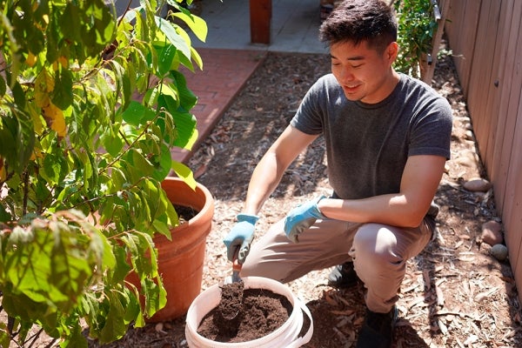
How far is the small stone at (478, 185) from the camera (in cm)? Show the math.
Endpoints: (463, 185), (491, 185)
Actual size ≈ 17.2 cm
Apparent size = 491 - 463 = 28 px
Focal length ≈ 650 px
Distance from the camera = focal length · actual size / apparent size = 650 · 17.2 / 28 = 399.3 cm
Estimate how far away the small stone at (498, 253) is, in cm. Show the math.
Endpoints: (489, 252), (508, 252)
Actual size ≈ 9.4 cm
Apparent size = 508 - 489 = 19 px
Distance from the camera = focal length · actual size / apparent size = 650 · 9.4 / 19 = 321.6 cm
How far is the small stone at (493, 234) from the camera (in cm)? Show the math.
Endpoints: (492, 220), (492, 245)
Actual size ≈ 13.8 cm
Apparent size = 245 - 220 = 25 px
Distance from the camera = focal length · actual size / apparent size = 650 · 13.8 / 25 = 358.8 cm
